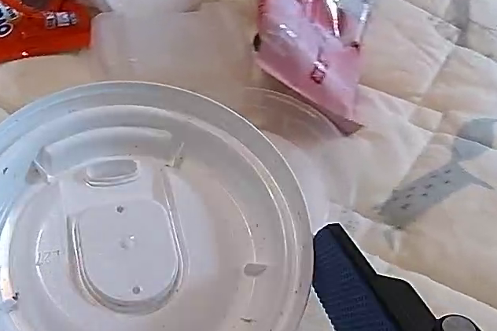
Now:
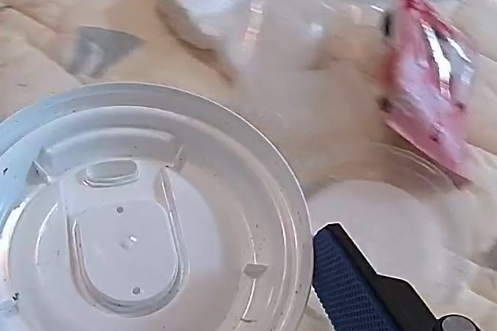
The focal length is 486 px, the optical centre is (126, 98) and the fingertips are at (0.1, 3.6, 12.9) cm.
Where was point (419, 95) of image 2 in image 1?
[297, 32]
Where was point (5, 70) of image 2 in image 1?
out of view
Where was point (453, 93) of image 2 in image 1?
[344, 32]
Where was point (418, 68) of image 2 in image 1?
[298, 4]
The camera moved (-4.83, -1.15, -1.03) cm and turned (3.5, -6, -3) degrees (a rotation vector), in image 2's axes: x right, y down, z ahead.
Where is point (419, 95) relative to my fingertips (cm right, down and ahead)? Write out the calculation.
Match in image 1: (297, 32)
Lens distortion: too large to triangulate
Estimated depth ≈ 21.4 cm
Right of the camera ≈ 14.9 cm
Down from the camera ≈ -0.2 cm
From the fingertips = (right, down, depth) - fingertips = (14.9, -0.2, 21.4) - (0.1, 3.6, 12.9) = (14.8, -3.8, 8.5) cm
Would the fingertips close on that exact spot? no
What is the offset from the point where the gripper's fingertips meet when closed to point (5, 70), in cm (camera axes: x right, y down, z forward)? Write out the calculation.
Match in image 1: out of view, so can't triangulate
Estimated depth ≈ 30.1 cm
Right of the camera = (x - centre x) · depth / focal length = (5 - 126) · 30.1 / 486 = -7.5 cm
Down from the camera = (y - centre y) · depth / focal length = (70 - 98) · 30.1 / 486 = -1.7 cm
From the fingertips = (right, down, depth) - fingertips = (-7.5, -1.7, 30.1) - (0.1, 3.6, 12.9) = (-7.6, -5.3, 17.2) cm
Would the fingertips close on that exact spot? no
